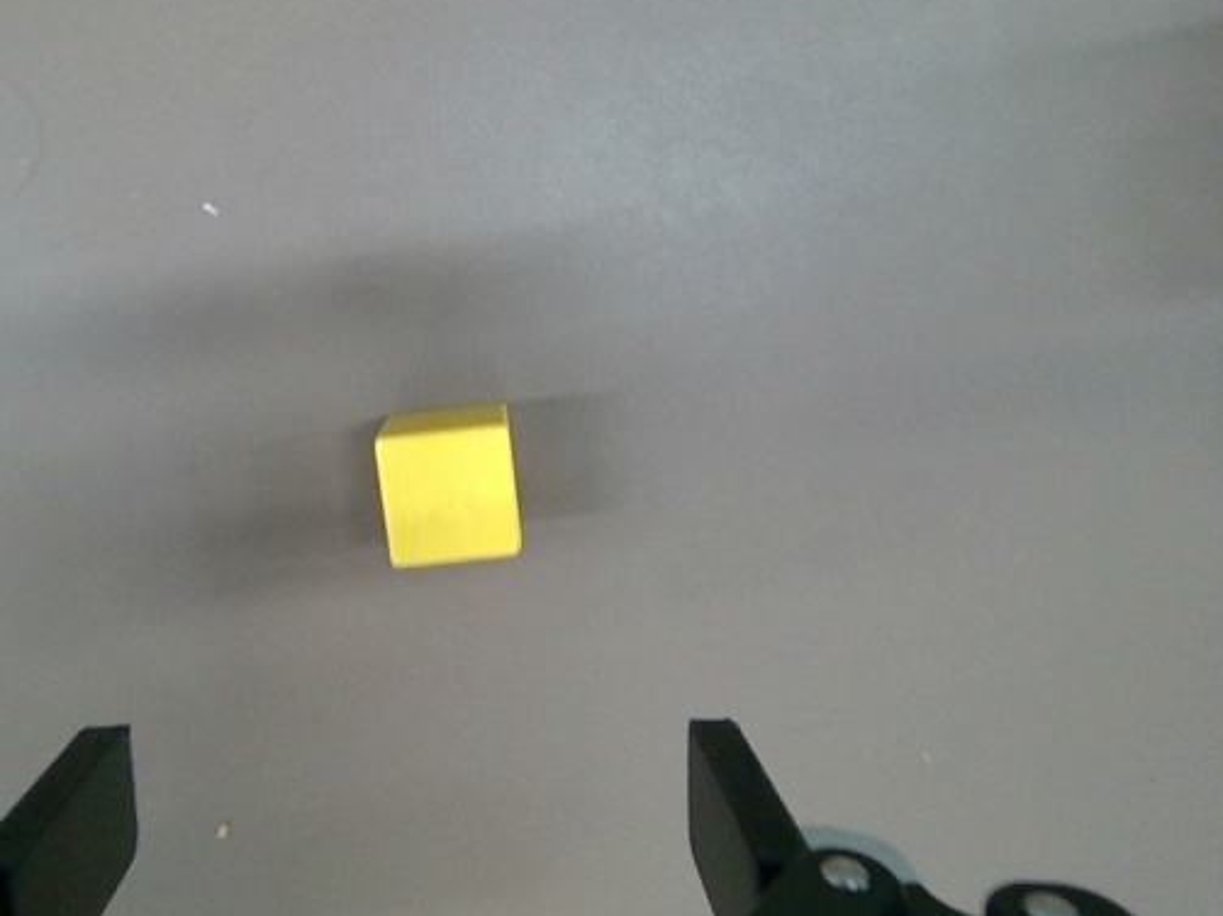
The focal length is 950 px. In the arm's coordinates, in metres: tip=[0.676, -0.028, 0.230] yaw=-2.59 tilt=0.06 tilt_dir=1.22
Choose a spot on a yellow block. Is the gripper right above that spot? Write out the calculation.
Yellow block: pixel (444, 464)
Going straight down, the gripper lands at: (463, 481)
Offset right in the picture ~ -0.007 m
Offset up in the picture ~ 0.007 m
Picture right, in the arm's axes = (cos(yaw), sin(yaw)) = (cos(-2.59), sin(-2.59)) = (-0.852, -0.524)
Picture up, in the arm's axes = (-sin(yaw), cos(yaw)) = (0.524, -0.852)
Move = offset right * picture right + offset up * picture up = -0.007 * (-0.852, -0.524) + 0.007 * (0.524, -0.852) = (0.010, -0.002) m
Goal = tip + move = (0.676, -0.028) + (0.010, -0.002) = (0.686, -0.030) m
Length of the move = sqrt(0.010**2 + (-0.002)**2) = 0.010 m
Lined up (within 0.02 m)? 0.010 < 0.02, so yes
